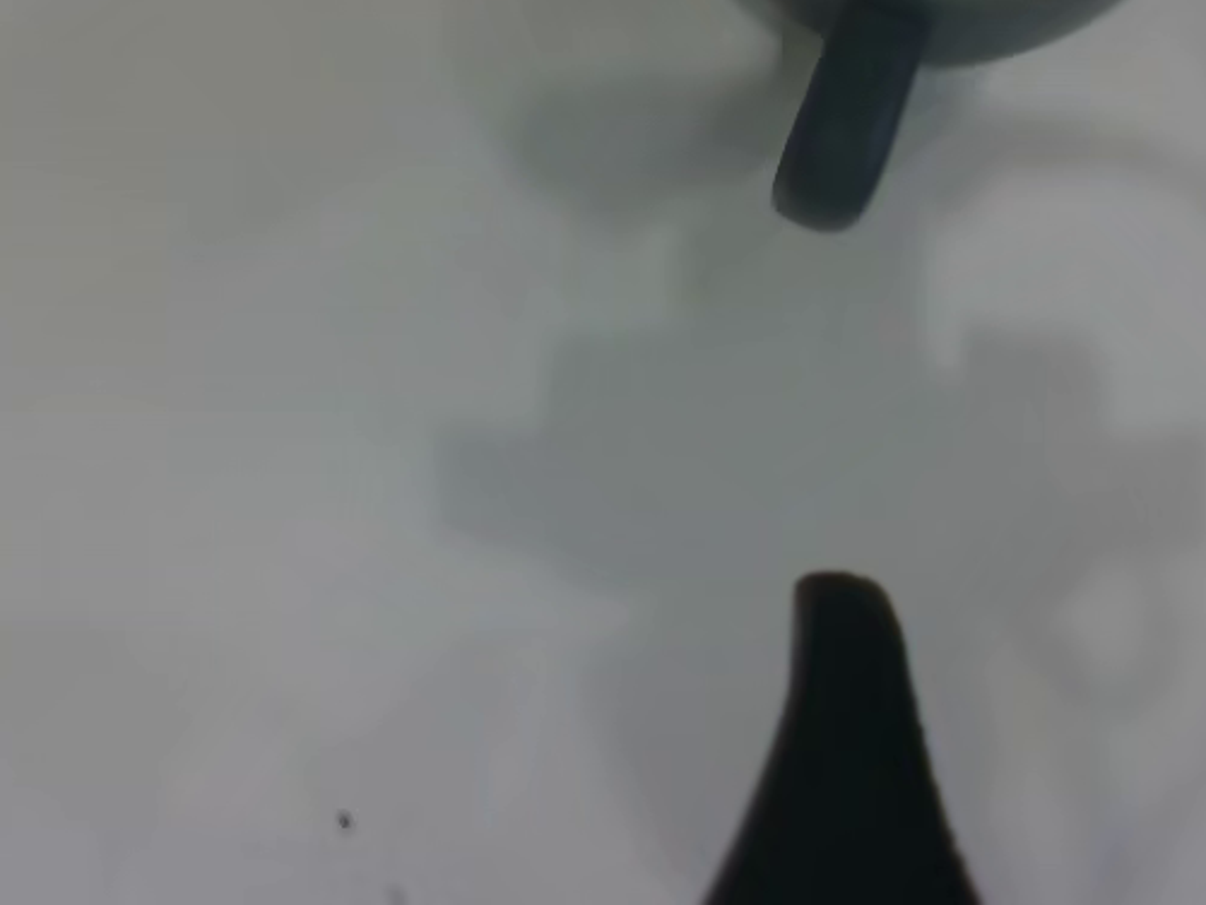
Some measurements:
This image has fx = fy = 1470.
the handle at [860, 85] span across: 1.4 cm
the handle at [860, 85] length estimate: 3.5 cm
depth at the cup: 22.6 cm
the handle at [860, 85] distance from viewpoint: 22.6 cm
